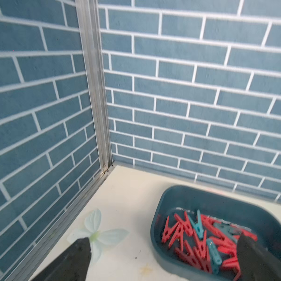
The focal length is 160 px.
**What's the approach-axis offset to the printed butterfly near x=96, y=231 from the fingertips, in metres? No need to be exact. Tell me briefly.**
The gripper's remaining advance to be level with the printed butterfly near x=96, y=231 is 0.16 m.

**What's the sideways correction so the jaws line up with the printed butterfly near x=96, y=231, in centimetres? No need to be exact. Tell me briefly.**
Taken left-right from the claw, the printed butterfly near x=96, y=231 is located 14 cm left.

